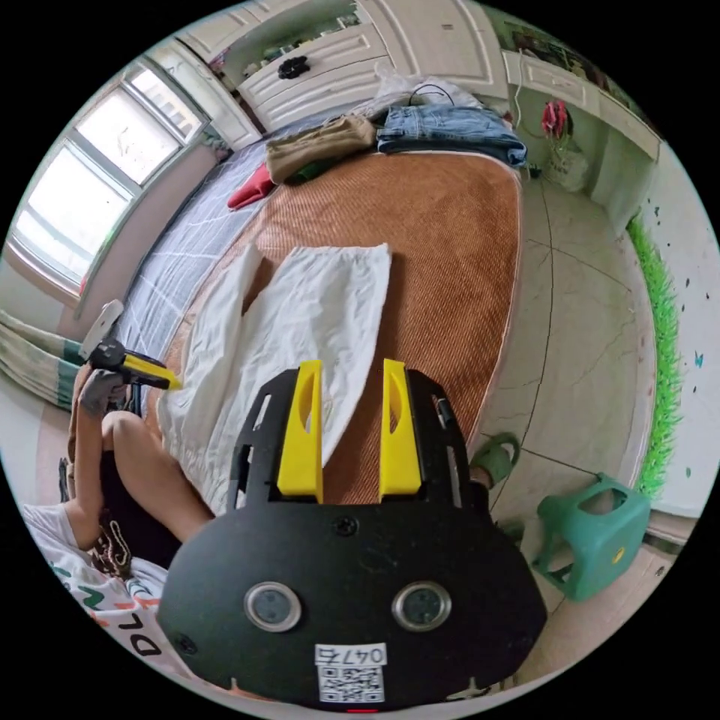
| depth to pixel (529, 343) | 24.5 inches |
| depth of pixel (490, 281) | 8.7 inches |
| distance from camera to pixel (392, 523) | 1.8 inches |
| pixel (454, 352) observed depth | 8.3 inches |
| sensor-to-pixel (260, 187) distance | 18.1 inches |
| lens-to-pixel (184, 307) distance | 17.3 inches |
| pixel (388, 288) z-depth | 10.2 inches |
| true distance pixel (454, 352) to pixel (184, 307) | 25.2 inches |
